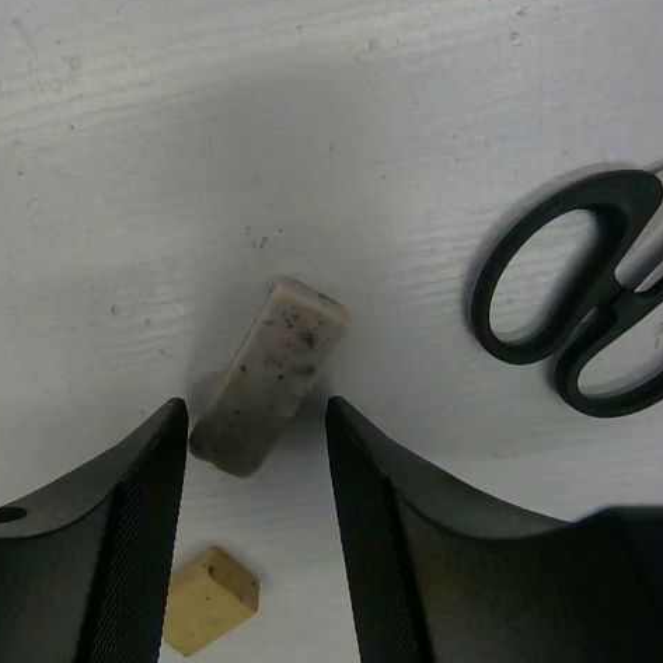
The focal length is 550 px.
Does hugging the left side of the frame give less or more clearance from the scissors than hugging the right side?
More.
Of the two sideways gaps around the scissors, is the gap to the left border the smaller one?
No.
